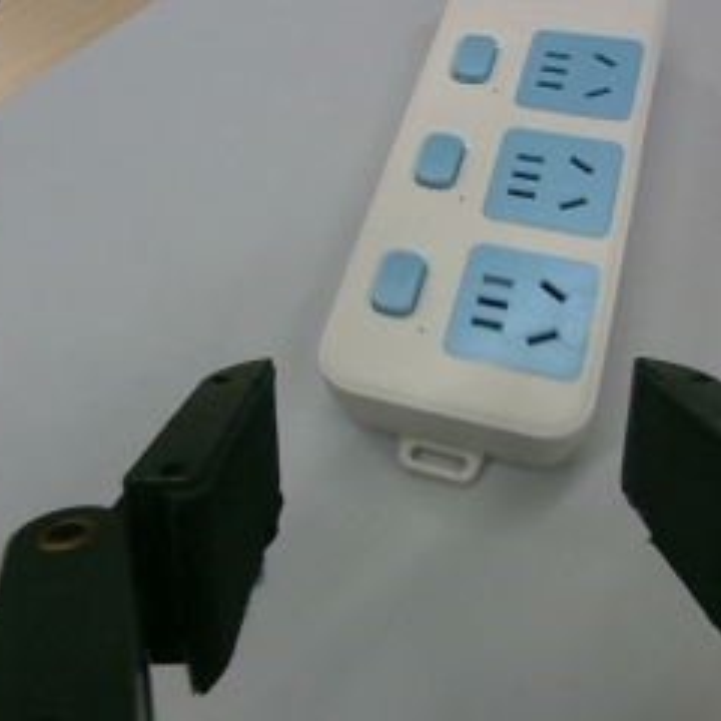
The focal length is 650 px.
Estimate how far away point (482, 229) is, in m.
0.179
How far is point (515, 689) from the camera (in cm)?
16.0
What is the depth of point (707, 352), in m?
0.192
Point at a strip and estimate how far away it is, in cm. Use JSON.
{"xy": [485, 226], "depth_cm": 17.9}
